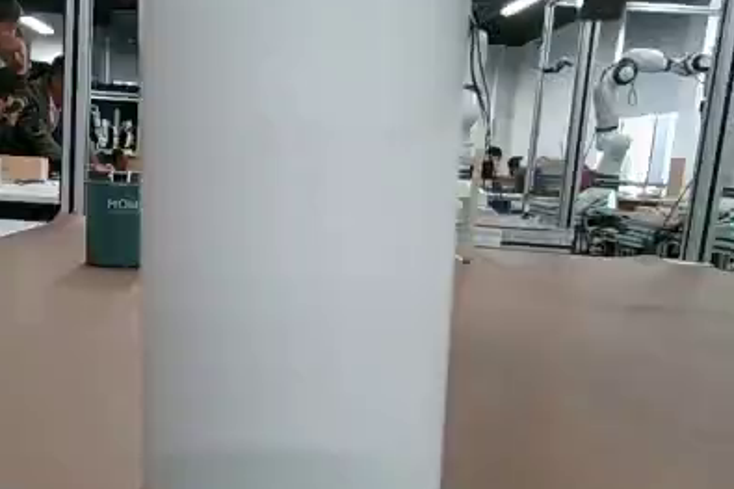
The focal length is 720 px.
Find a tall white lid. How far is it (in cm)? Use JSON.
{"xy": [300, 162], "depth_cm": 11.3}
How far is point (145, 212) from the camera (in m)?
0.129
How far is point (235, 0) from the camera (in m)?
0.110
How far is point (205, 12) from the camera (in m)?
0.113
